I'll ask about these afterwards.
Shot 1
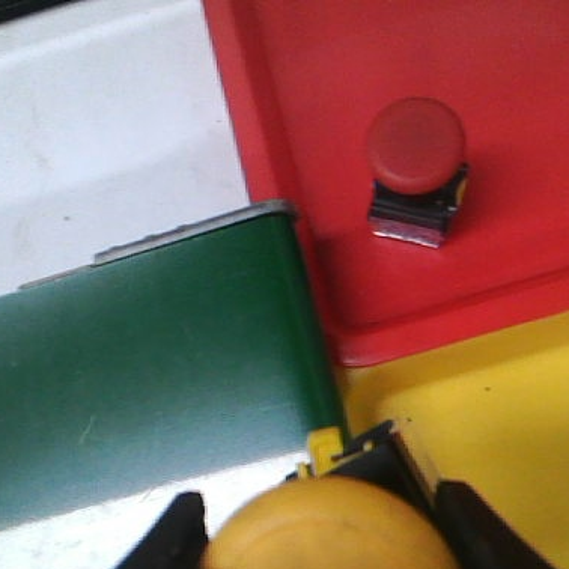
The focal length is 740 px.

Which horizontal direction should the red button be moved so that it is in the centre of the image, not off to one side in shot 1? left
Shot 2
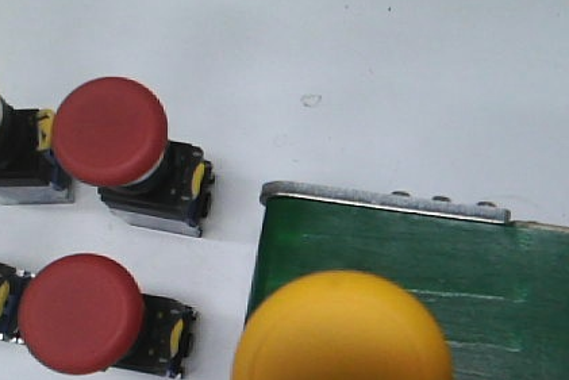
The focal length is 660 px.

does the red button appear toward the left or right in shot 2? left
